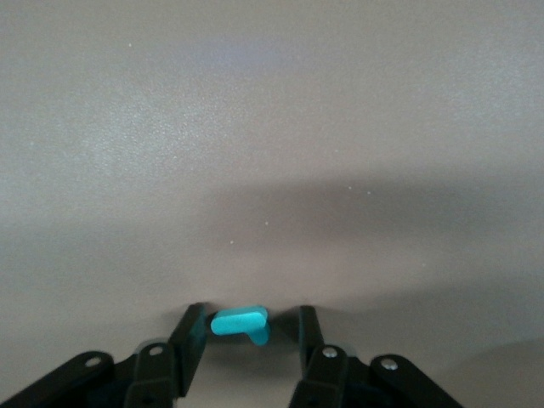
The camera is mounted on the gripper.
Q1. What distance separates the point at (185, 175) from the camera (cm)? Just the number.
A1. 15.0

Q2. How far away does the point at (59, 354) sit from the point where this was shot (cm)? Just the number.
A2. 16.2

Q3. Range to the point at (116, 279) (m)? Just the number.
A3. 0.157

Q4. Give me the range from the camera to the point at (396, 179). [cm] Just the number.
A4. 14.6

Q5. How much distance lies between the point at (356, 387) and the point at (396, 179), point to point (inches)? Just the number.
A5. 3.4

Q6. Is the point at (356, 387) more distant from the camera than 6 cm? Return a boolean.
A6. True

